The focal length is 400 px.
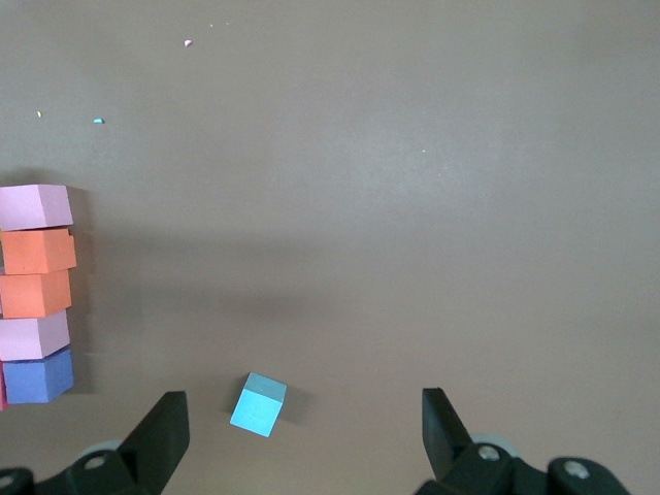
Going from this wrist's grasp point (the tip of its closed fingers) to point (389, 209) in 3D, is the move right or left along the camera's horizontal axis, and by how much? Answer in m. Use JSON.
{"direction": "right", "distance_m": 0.096}

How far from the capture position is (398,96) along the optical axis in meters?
0.581

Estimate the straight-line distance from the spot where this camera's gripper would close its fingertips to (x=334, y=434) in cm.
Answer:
53.7

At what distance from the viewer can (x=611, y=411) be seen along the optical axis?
0.641 meters

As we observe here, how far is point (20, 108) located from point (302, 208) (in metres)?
0.438

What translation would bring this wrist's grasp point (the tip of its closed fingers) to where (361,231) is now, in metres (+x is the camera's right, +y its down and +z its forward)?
(0.055, -0.086, 0.440)

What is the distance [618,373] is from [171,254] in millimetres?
730

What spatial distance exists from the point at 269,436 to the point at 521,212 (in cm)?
53.0

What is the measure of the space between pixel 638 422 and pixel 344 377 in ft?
1.591

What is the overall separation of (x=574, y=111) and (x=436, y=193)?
0.235 m

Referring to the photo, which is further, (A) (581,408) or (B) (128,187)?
(A) (581,408)

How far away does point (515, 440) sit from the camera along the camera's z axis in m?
0.647

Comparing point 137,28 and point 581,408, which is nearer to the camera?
point 137,28

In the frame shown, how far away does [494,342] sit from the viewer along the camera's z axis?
626 millimetres

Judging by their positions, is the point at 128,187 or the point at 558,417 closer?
the point at 128,187

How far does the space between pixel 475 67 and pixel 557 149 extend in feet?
0.563

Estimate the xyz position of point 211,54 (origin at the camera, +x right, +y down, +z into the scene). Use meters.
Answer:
(-0.174, -0.281, 0.572)

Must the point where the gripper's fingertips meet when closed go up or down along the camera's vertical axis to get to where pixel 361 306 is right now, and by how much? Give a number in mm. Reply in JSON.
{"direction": "down", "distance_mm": 29}

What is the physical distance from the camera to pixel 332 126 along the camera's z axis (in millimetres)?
585

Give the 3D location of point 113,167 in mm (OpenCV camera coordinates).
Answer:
(-325, -122, 591)

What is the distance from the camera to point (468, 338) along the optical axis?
2.050ft

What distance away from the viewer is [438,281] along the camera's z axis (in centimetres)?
61.3

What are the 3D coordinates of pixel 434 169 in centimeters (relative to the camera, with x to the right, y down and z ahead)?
(15.2, -11.8, 59.3)

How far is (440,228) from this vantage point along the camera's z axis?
603 mm

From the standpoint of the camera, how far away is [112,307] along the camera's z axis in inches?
24.30
